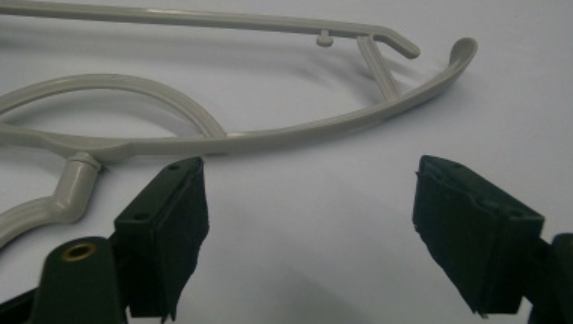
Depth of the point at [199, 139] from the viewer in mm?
Around 164 mm.
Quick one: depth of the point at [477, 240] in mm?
Around 73 mm.
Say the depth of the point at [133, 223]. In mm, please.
Around 65 mm.
